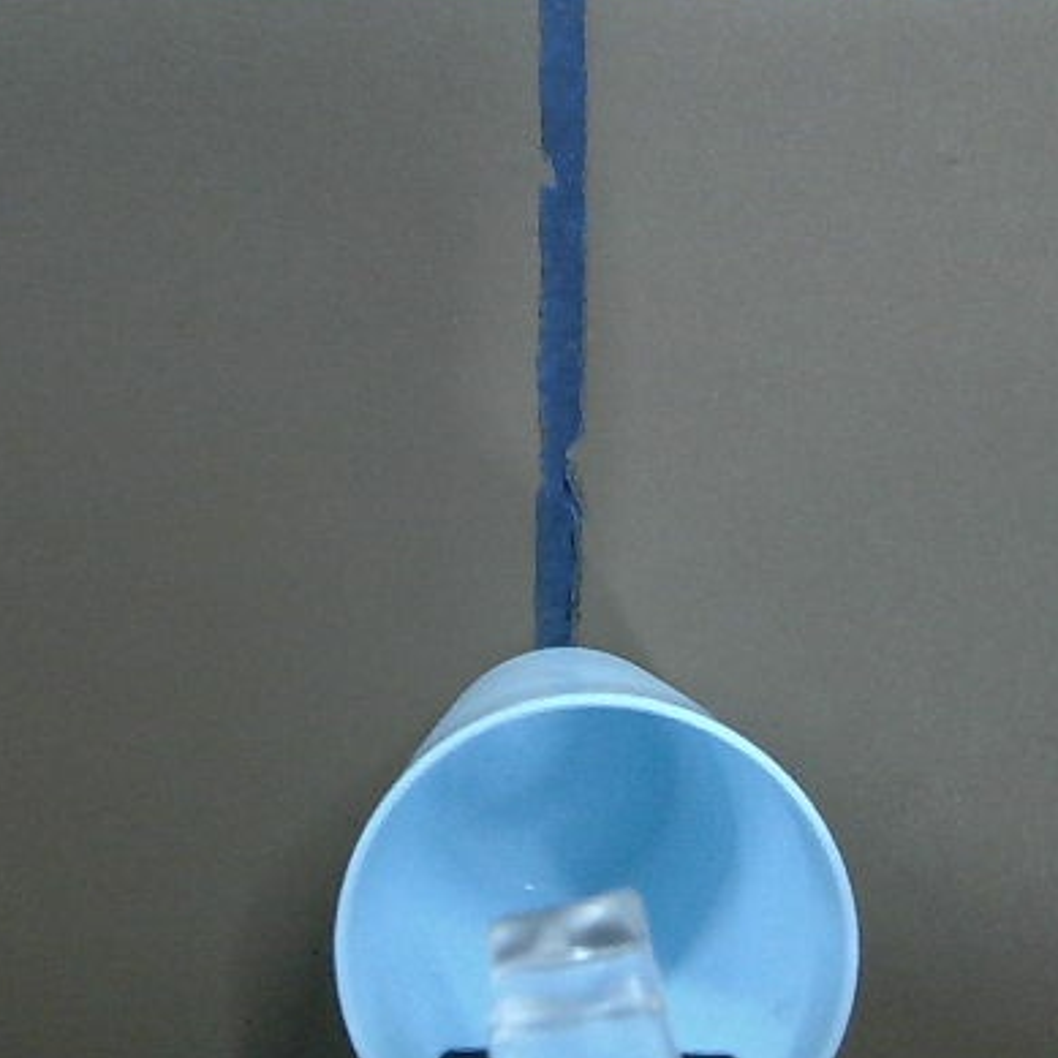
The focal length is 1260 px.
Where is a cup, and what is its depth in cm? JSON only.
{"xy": [572, 779], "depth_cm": 26.3}
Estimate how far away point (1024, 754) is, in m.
0.266
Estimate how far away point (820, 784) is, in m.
0.267
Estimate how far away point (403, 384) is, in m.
0.264
